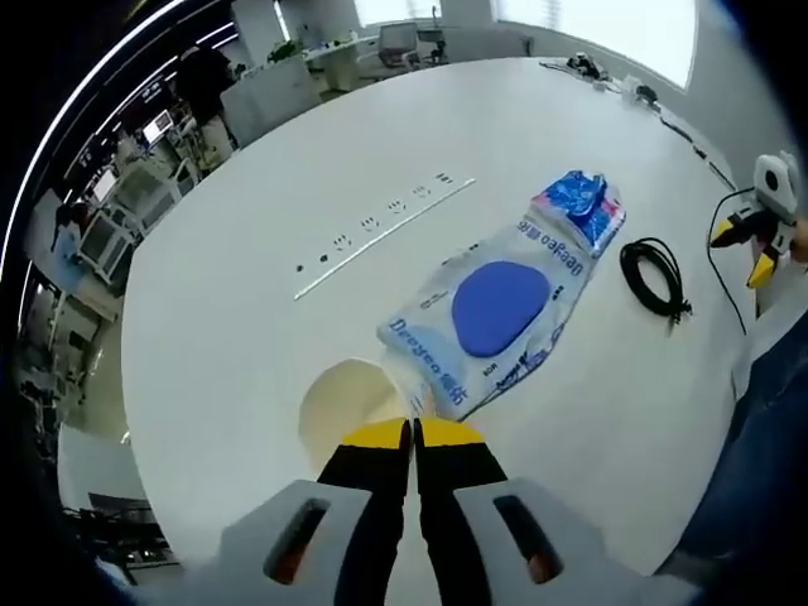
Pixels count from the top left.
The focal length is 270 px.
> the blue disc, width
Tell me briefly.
0.073 meters or so.
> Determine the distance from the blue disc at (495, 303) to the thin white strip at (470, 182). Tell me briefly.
About 0.195 meters.
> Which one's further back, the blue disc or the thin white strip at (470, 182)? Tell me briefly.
That would be the thin white strip.
